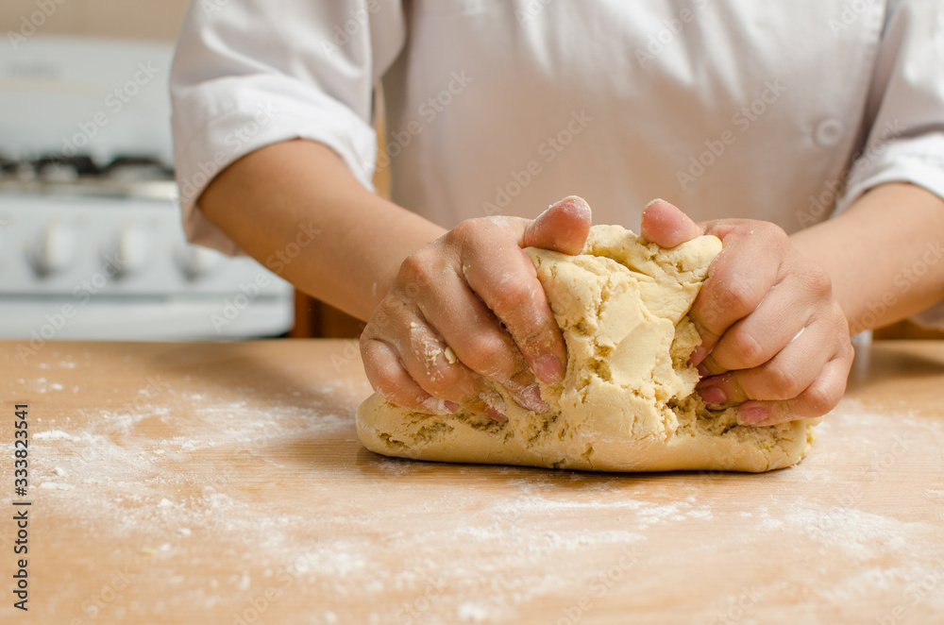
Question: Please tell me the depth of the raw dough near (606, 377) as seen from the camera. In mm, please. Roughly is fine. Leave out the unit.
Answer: 539

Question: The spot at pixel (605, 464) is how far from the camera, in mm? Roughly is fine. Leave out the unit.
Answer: 551

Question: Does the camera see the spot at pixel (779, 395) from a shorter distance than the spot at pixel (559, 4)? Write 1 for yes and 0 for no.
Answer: 1

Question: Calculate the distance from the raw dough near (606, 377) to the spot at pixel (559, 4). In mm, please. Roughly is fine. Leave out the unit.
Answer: 341

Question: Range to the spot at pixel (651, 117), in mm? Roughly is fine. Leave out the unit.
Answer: 778

